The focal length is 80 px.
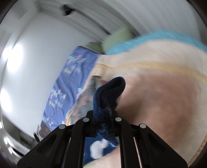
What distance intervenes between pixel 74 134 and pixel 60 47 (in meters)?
1.467

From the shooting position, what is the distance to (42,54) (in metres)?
1.044

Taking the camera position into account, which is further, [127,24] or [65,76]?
[65,76]

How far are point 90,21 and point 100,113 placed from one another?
1.199 meters

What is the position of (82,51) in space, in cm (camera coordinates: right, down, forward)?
(-30.2, -49.1, 111.2)

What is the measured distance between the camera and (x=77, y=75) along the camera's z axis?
1.084 m

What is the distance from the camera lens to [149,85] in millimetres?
176

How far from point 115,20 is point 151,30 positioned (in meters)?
0.404

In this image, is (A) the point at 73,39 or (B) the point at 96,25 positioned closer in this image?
(B) the point at 96,25

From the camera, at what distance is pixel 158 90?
0.491ft

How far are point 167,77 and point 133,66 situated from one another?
14.1cm

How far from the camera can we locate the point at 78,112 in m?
0.303

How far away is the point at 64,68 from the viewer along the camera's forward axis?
111.3cm

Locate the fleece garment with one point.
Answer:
[110, 93]

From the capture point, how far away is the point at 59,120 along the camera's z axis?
3.368 ft

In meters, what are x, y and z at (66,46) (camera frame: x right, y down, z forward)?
(-0.626, -0.659, 1.181)

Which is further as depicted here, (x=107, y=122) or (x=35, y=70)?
(x=35, y=70)

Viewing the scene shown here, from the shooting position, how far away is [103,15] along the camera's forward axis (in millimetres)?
667
